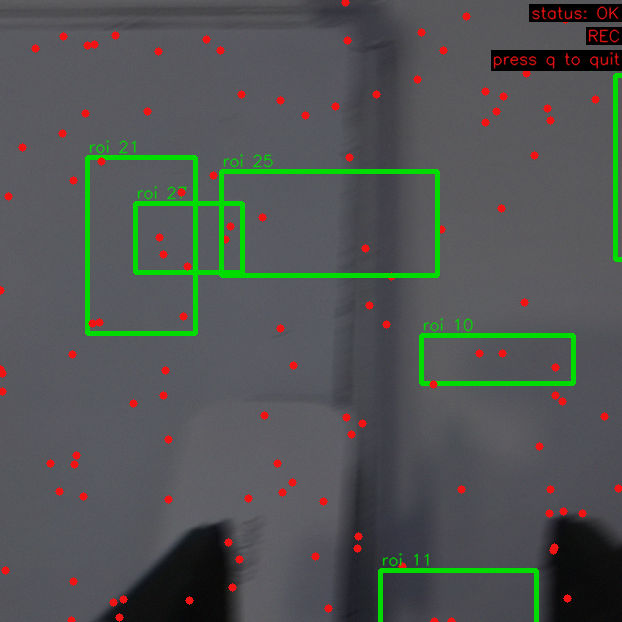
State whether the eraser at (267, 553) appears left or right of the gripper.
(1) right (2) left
(2)
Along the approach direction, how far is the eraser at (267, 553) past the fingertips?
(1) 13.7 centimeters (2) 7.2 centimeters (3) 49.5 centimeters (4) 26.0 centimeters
(1)
